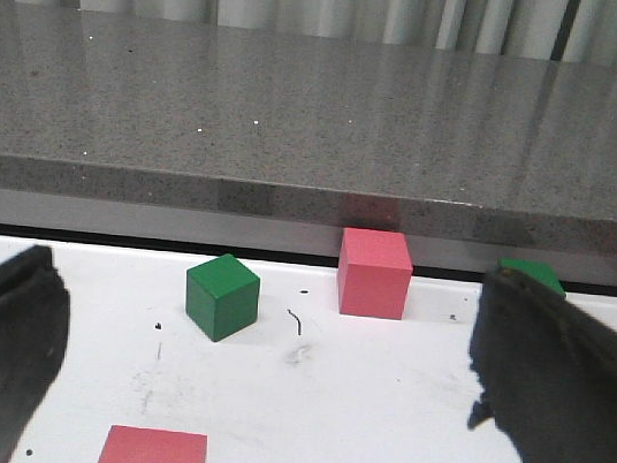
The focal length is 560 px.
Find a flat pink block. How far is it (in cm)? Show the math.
Position in the image: (151, 449)
Edges: (103, 447), (207, 447)
Size in the image = 207 - 103 = 104 px
Actual size ≈ 6.0 cm
Depth = focal length * actual size / size in the image = 560 * 6.0 / 104 = 32.3 cm
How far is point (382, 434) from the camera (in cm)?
42.6
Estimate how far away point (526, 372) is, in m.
0.084
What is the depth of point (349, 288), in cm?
52.6
